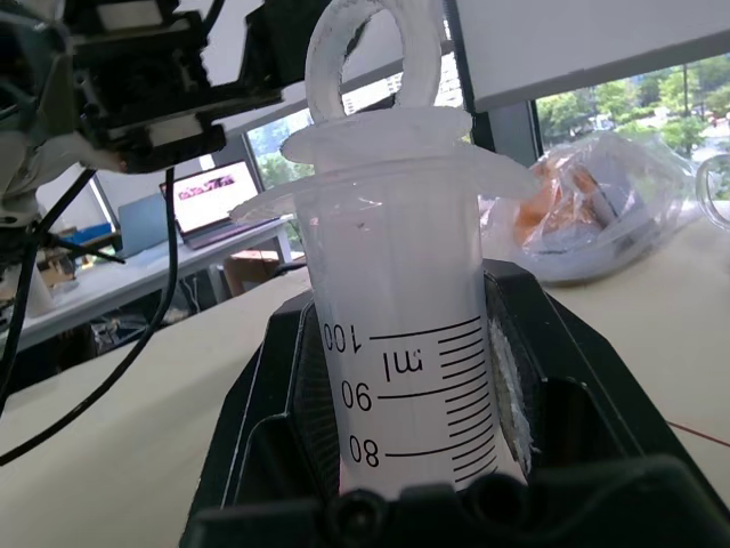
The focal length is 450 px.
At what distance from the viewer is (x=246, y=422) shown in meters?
0.063

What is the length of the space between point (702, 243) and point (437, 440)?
1.482ft

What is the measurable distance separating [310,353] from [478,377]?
0.100 feet

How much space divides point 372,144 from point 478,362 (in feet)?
0.140

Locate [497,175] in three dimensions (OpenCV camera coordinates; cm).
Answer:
(2.5, -1.7, 8.0)

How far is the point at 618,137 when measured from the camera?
1.447 ft

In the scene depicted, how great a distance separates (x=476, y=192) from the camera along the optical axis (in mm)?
80

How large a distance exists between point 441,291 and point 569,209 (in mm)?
392

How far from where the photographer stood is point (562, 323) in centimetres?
6.9

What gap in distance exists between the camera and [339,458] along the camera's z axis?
0.082 metres

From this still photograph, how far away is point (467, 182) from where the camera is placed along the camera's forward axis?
0.253ft

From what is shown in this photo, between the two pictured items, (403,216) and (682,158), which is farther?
(682,158)

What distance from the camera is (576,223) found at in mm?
404

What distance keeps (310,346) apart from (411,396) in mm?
19

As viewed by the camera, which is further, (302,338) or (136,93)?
(136,93)

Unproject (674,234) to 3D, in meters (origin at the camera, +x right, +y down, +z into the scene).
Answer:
(0.298, -0.037, 0.422)

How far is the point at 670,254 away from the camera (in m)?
0.405

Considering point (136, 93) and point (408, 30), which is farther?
point (136, 93)

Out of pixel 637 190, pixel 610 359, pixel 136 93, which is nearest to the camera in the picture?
pixel 610 359

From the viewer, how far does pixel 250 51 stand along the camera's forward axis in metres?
0.170

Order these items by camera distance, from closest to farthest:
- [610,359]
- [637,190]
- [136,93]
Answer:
1. [610,359]
2. [136,93]
3. [637,190]

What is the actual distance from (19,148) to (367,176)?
240mm

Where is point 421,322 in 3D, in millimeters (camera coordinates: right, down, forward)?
(10, 8, 76)
